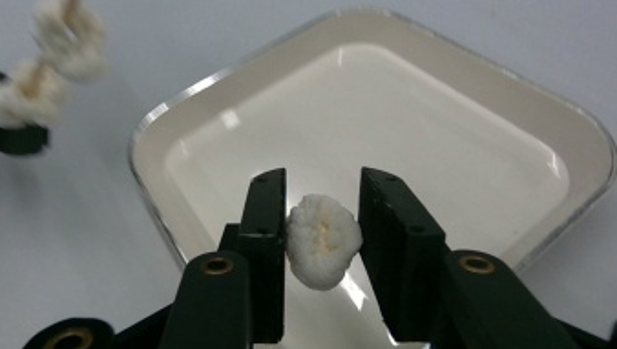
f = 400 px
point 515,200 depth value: 15 cm.
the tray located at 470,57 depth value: 18 cm.
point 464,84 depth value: 18 cm.
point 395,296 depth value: 8 cm.
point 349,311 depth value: 13 cm.
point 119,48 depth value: 26 cm.
